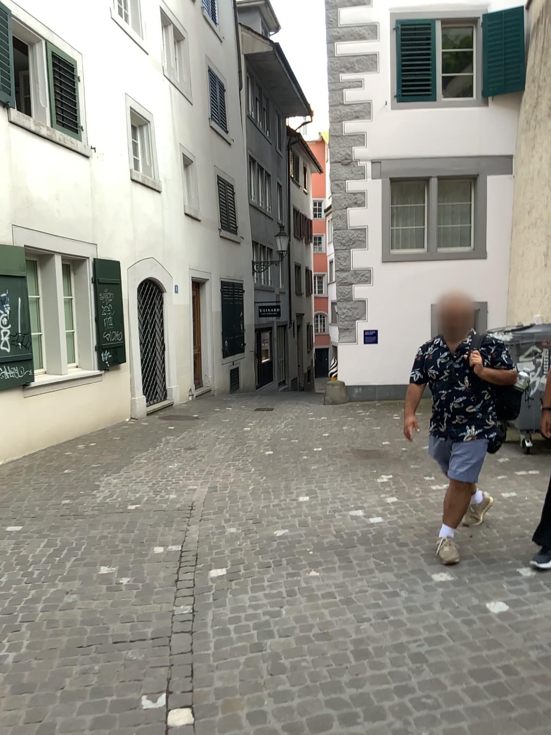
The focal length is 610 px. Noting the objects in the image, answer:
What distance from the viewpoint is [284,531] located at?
174 inches

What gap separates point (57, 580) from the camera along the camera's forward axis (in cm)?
375

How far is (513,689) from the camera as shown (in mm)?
2336

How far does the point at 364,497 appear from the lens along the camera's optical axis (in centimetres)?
497

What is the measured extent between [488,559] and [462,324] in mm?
1401

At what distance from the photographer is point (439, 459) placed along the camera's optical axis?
3.77 meters

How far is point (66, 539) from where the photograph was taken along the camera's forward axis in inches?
176

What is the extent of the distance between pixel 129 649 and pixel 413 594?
4.81 ft

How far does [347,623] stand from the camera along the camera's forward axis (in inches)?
117

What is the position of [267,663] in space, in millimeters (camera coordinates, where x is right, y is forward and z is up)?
(-33, 2680, -1333)

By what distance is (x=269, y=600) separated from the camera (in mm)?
3326

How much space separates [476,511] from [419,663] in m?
1.85

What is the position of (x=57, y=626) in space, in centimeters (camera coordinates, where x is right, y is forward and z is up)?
(-112, 315, -137)

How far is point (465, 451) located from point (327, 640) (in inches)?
58.8

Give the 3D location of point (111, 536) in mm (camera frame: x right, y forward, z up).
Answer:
(-1204, 4527, -1315)

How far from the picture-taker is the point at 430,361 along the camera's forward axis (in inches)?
152

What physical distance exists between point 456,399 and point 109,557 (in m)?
2.51
